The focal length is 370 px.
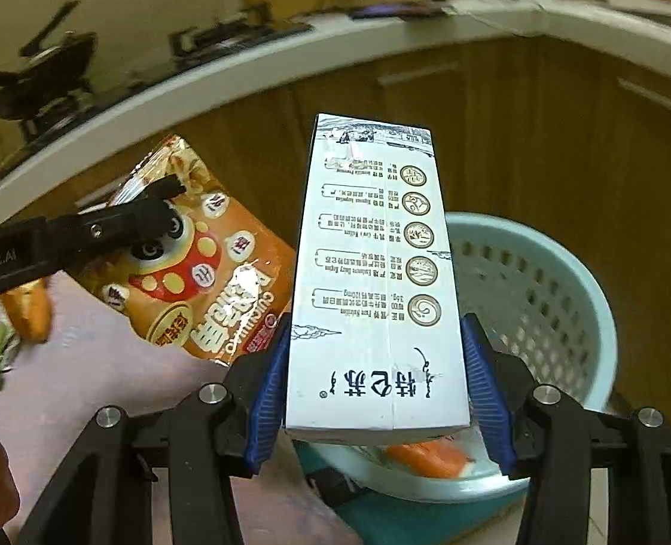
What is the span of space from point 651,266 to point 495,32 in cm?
47.8

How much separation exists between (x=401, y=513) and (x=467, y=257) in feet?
1.058

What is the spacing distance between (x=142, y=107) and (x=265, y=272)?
0.390m

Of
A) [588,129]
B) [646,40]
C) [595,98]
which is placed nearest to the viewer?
[646,40]

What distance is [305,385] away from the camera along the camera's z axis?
0.310ft

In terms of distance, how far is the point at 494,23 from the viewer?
17.64 inches

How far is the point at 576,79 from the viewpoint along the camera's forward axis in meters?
0.455

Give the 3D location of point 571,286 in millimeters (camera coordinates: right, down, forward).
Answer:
(202, 17, 272)

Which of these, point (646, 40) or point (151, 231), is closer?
point (151, 231)

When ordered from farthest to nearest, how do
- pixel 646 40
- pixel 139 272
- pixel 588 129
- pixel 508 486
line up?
pixel 588 129 > pixel 646 40 > pixel 508 486 > pixel 139 272

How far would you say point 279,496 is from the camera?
228 millimetres

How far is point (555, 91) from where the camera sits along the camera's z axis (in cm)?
52.1

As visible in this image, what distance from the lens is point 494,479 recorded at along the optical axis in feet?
0.583

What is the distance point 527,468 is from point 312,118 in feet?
1.724

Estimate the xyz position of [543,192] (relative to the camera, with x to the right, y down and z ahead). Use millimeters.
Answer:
(445, -168, 690)

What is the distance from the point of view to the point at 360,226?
12.3cm

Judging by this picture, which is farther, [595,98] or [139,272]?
[595,98]

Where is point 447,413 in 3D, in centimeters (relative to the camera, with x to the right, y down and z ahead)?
(3.0, 4.1, 9.6)

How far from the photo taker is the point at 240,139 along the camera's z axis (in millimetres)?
496

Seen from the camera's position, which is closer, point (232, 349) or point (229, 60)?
point (232, 349)

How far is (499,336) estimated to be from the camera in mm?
408

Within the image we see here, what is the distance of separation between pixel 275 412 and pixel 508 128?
2.296 feet

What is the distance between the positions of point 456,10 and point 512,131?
0.292 metres
